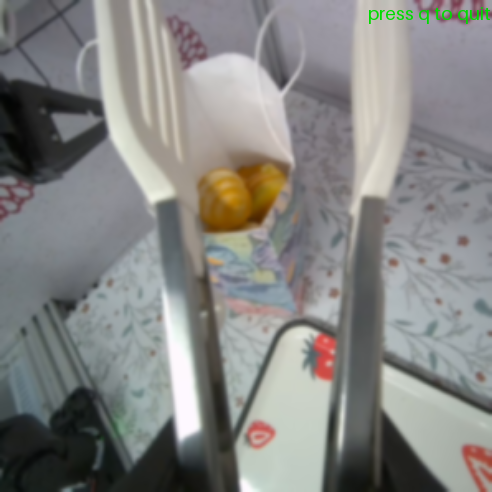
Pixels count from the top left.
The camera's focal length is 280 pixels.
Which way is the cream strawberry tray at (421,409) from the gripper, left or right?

Right.

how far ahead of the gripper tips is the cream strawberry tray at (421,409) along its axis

15.8 centimetres.

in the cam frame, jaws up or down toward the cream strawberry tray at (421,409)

Down.

